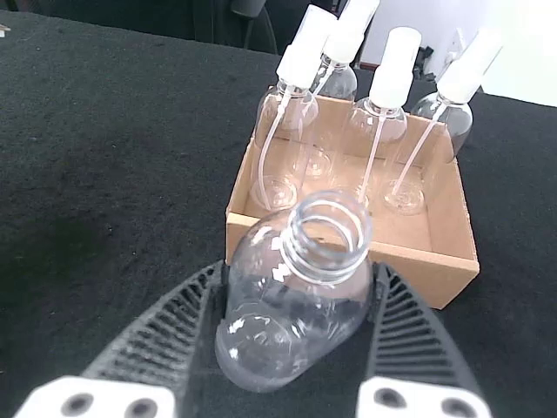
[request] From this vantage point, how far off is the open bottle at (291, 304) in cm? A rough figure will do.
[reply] About 12 cm.
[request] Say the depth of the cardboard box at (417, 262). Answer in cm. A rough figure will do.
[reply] About 24 cm.
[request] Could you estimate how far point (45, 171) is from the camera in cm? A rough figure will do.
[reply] About 31 cm.
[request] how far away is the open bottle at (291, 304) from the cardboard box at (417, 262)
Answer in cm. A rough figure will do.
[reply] About 15 cm.
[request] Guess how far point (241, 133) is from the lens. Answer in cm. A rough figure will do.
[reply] About 35 cm.
